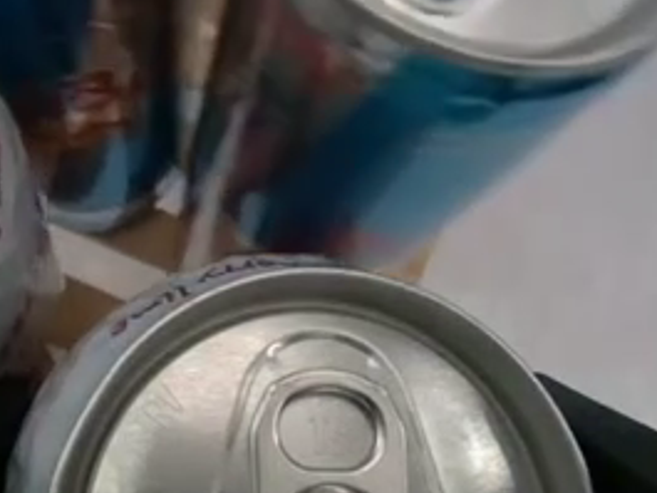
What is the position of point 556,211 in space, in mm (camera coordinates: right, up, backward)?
(111, 17, -433)

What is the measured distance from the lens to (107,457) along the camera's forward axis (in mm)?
74

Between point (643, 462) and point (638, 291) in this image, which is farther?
point (638, 291)

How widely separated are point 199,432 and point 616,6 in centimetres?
6.0

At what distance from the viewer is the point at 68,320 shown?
0.190 metres

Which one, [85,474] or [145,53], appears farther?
[145,53]

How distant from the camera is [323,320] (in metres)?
0.085

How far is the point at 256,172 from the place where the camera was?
0.397ft

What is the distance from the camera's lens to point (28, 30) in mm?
105

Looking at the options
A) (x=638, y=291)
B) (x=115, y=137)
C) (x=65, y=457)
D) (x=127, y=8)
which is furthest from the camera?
(x=638, y=291)

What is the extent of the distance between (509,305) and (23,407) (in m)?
0.341

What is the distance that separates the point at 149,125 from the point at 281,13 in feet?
0.218

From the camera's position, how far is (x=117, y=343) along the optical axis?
79mm

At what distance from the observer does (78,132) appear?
138 millimetres

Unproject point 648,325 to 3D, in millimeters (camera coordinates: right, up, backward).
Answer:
(151, -39, -424)

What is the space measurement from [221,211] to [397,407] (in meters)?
0.071

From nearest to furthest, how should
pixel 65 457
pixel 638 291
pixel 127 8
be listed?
pixel 65 457, pixel 127 8, pixel 638 291

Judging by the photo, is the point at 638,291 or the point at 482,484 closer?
the point at 482,484

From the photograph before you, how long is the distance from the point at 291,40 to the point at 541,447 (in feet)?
0.166

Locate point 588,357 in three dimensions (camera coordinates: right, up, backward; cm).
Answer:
(12.1, -5.4, -41.1)

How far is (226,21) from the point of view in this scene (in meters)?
0.108

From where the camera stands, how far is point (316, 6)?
0.279 ft
